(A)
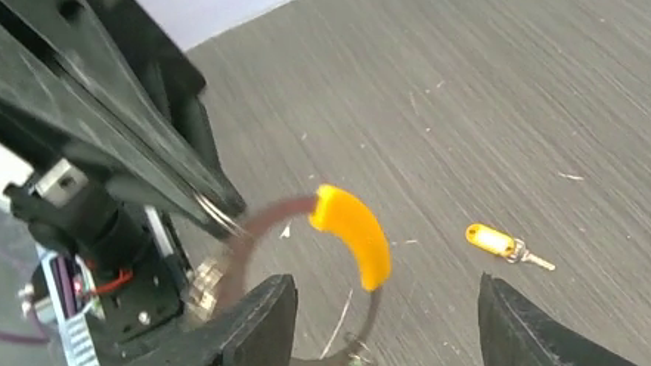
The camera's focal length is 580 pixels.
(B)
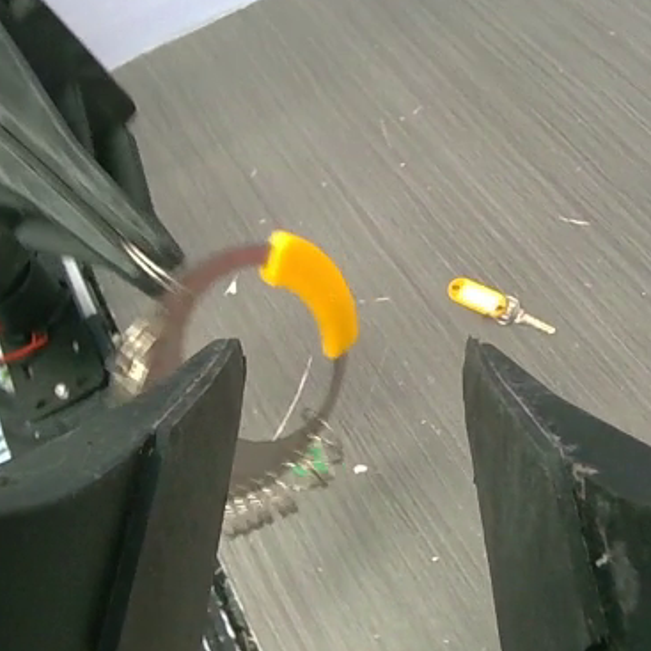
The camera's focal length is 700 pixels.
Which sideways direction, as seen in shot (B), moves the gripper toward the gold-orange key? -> right
